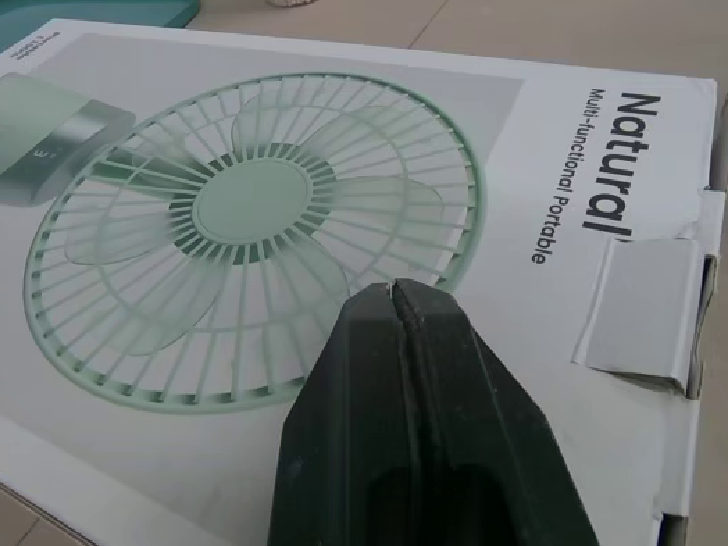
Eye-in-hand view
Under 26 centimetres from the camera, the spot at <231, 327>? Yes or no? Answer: Yes.
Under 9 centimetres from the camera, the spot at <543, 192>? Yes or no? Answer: No.
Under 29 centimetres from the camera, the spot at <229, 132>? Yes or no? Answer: Yes.
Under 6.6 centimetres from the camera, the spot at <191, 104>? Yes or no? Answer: No.
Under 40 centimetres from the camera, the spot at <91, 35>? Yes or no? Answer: Yes.
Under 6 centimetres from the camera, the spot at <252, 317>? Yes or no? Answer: No.
